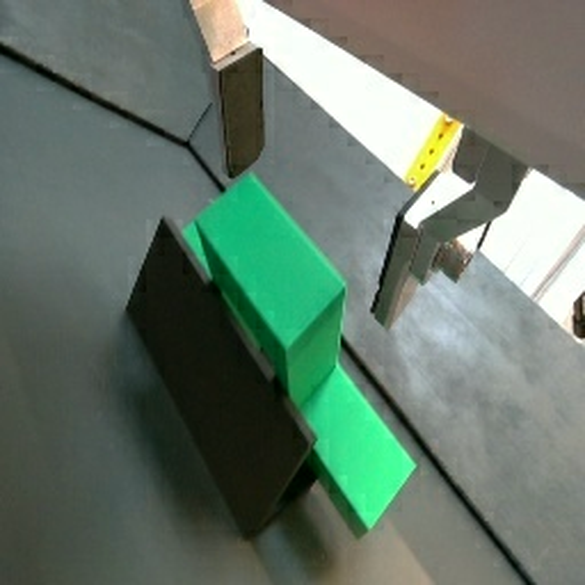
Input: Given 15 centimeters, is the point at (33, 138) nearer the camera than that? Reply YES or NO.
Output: NO
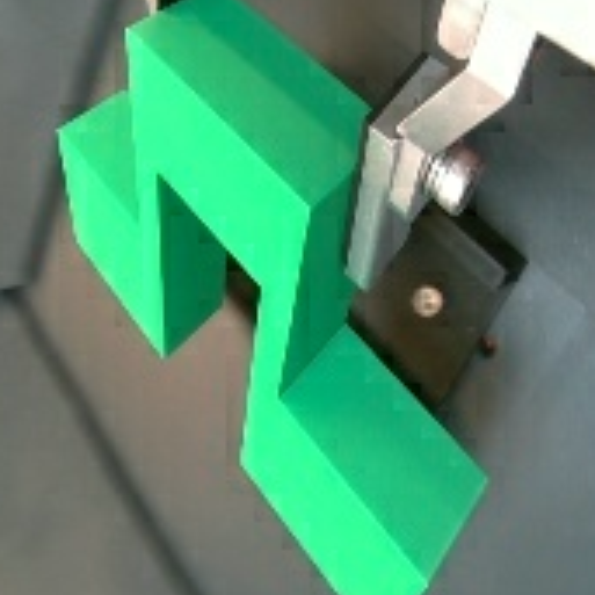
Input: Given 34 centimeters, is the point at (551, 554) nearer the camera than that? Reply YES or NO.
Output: YES
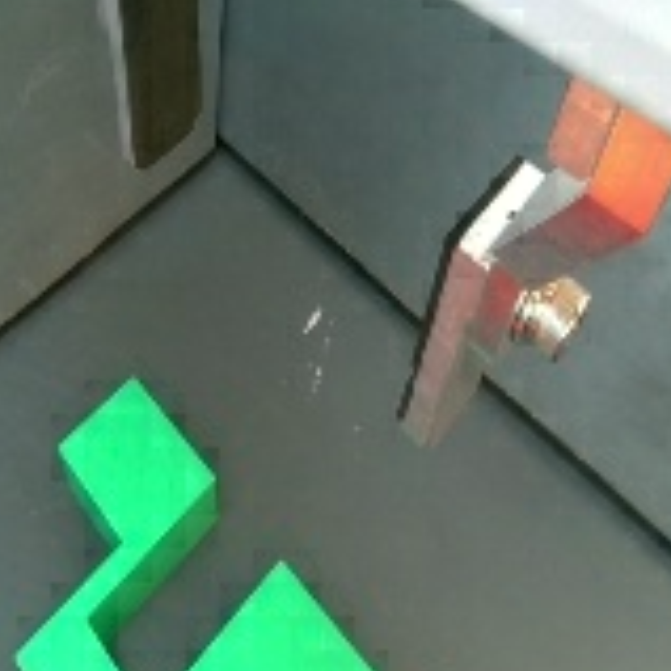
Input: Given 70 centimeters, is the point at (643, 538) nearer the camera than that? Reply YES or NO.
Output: YES
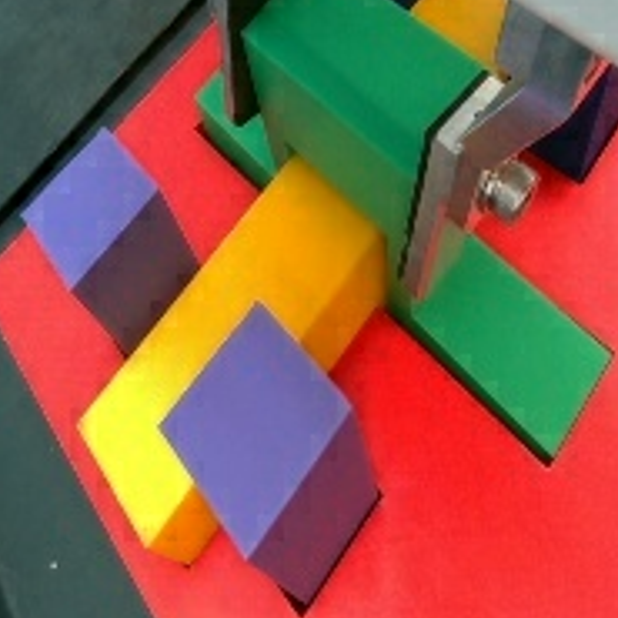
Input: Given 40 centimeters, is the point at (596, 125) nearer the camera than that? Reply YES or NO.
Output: YES
